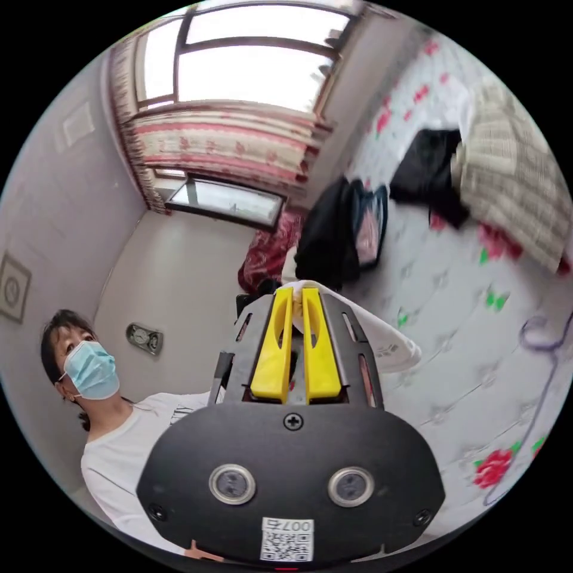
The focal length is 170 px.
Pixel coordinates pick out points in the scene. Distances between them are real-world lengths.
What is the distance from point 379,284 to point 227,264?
1697mm

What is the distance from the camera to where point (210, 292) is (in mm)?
1730

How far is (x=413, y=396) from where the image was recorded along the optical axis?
0.245 meters

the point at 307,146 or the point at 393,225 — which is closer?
the point at 393,225

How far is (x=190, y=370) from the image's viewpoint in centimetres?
147.7

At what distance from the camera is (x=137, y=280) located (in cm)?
155.9

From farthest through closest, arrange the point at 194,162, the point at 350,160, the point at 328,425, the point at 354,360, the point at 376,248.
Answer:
the point at 194,162 > the point at 350,160 > the point at 376,248 > the point at 354,360 > the point at 328,425

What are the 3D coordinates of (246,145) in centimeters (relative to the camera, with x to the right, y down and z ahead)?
(-34.5, -125.9, 108.1)

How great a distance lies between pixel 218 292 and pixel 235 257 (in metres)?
0.458

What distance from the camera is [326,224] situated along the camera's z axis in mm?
436

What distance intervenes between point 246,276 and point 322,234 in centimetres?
127.5

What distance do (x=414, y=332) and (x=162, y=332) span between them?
6.813 ft

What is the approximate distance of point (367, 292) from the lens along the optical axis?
539 mm

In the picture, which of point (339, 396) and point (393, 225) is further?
point (393, 225)

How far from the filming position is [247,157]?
1.179 m

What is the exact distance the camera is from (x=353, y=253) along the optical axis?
449 mm

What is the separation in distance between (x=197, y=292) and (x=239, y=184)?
1.265m

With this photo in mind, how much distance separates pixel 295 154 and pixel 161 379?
8.416 feet

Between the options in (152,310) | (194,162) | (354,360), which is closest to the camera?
(354,360)

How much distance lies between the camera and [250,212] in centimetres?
168.8

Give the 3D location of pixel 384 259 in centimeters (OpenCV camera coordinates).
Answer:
(31.9, -11.0, 48.5)

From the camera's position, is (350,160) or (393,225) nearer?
(393,225)

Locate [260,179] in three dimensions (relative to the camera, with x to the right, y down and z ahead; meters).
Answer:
(-0.254, -1.082, 1.381)
